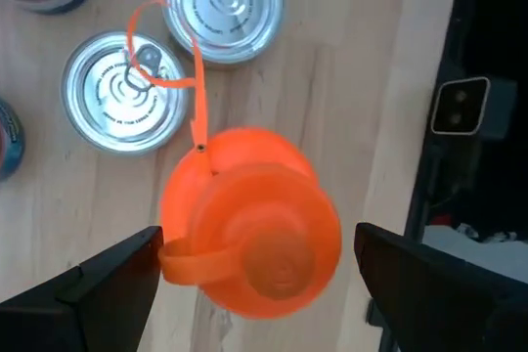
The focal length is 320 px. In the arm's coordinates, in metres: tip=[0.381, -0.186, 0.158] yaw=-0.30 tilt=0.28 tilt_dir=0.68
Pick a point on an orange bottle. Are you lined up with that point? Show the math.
Orange bottle: pixel (249, 233)
Going straight down, the gripper lands at: (257, 234)
Error right in the picture: about -0.008 m
Error up in the picture: about 0.008 m
Picture right, in the arm's axes = (cos(yaw), sin(yaw)) = (cos(-0.30), sin(-0.30)) = (0.955, -0.296)
Picture up, in the arm's axes = (-sin(yaw), cos(yaw)) = (0.296, 0.955)
Move = error right * picture right + error up * picture up = -0.008 * (0.955, -0.296) + 0.008 * (0.296, 0.955) = (-0.005, 0.010) m
Target = tip + move = (0.381, -0.186) + (-0.005, 0.010) = (0.376, -0.176) m
Length of the move = sqrt((-0.005)^2 + 0.010^2) = 0.011 m
Lined up (within 0.02 m)? 0.011 < 0.02, so yes
